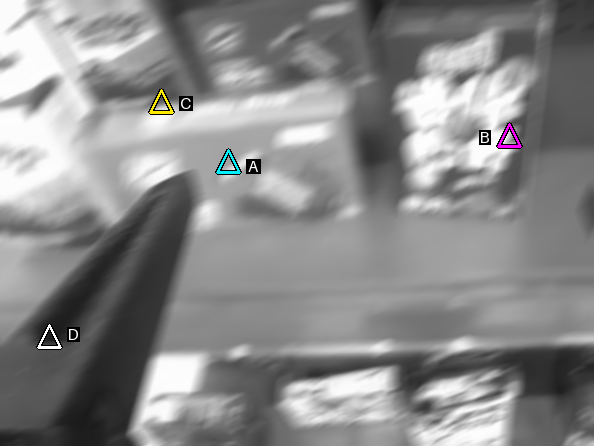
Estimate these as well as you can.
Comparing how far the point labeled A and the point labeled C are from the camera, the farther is the point labeled C.
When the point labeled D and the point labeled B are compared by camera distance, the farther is the point labeled B.
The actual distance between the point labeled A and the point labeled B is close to 18 cm.
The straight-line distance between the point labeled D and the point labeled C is 49 cm.
